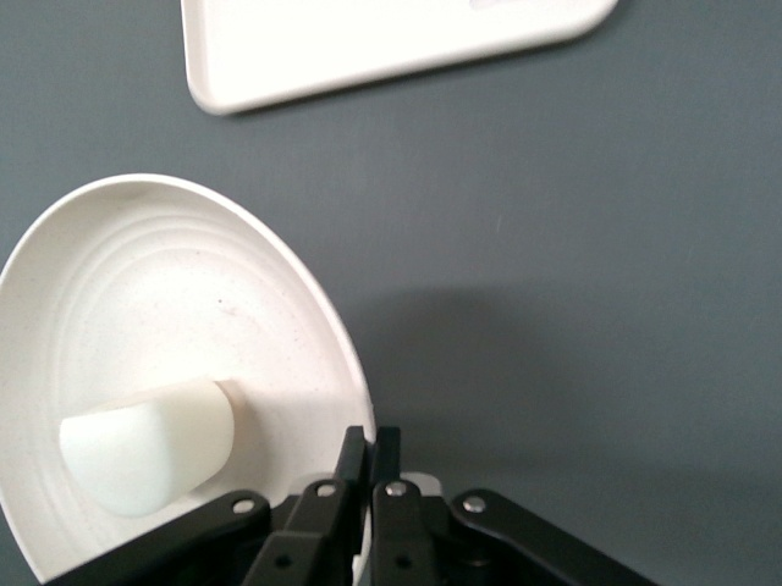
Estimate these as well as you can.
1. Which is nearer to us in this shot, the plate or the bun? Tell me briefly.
The bun, I think.
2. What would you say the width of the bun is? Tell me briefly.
Roughly 3.7 cm.
